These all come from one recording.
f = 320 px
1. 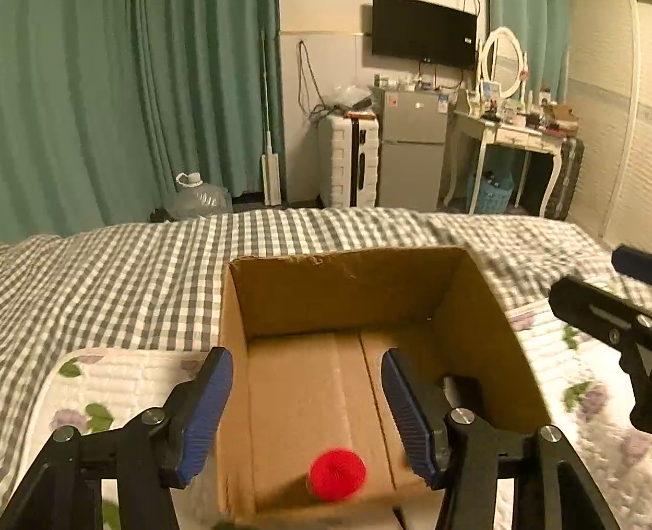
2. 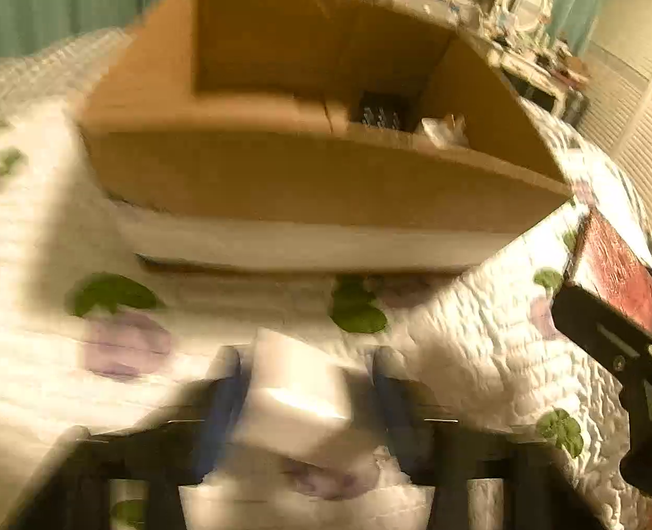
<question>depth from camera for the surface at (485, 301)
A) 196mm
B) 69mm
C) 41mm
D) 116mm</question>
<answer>A) 196mm</answer>
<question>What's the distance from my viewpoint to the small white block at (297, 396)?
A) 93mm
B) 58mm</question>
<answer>A) 93mm</answer>
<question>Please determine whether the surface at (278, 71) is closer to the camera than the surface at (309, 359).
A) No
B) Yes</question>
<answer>A) No</answer>
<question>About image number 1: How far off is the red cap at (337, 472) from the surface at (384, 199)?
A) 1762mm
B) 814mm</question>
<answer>A) 1762mm</answer>
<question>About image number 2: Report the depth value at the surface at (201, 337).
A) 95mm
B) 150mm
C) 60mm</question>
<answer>B) 150mm</answer>
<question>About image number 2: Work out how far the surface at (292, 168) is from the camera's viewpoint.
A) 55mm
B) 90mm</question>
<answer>B) 90mm</answer>
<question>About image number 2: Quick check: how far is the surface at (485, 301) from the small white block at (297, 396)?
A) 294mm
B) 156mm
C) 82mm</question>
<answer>B) 156mm</answer>
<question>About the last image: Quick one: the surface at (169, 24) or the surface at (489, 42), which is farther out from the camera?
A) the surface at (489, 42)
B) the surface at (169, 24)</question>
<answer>A) the surface at (489, 42)</answer>
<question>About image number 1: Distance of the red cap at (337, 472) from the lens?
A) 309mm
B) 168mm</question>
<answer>B) 168mm</answer>
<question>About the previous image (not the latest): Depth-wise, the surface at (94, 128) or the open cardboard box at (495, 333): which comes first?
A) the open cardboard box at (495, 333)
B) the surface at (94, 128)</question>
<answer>A) the open cardboard box at (495, 333)</answer>
